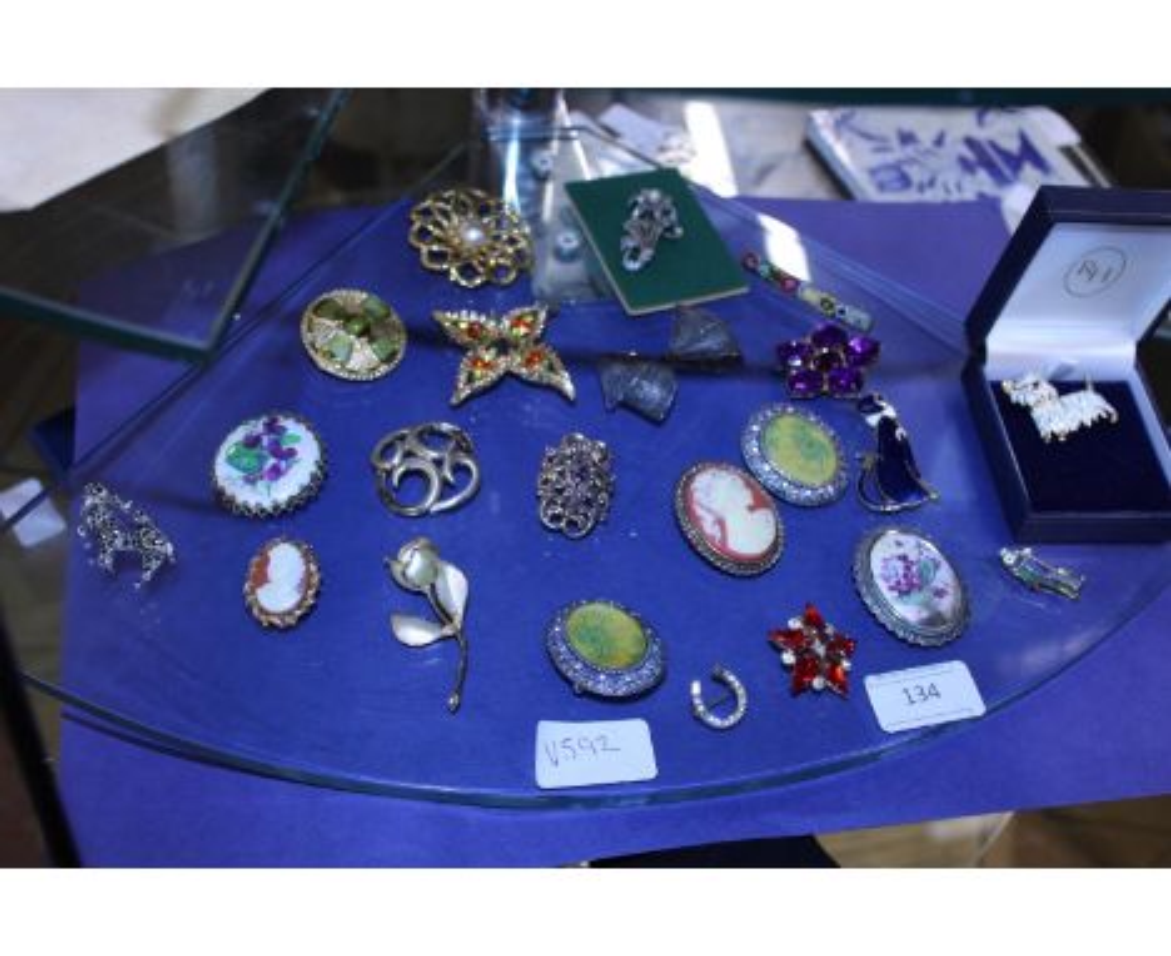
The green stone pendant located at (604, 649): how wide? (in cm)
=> About 3.8 centimeters
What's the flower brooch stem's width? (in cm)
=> About 2.5 centimeters
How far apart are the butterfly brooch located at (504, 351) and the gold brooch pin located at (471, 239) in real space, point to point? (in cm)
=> About 5.1 centimeters
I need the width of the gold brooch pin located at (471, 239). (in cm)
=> About 4.6 centimeters
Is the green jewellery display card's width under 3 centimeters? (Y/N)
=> N
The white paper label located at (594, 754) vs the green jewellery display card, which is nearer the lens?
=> The white paper label
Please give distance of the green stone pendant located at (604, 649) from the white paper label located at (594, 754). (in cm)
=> About 3.4 centimeters
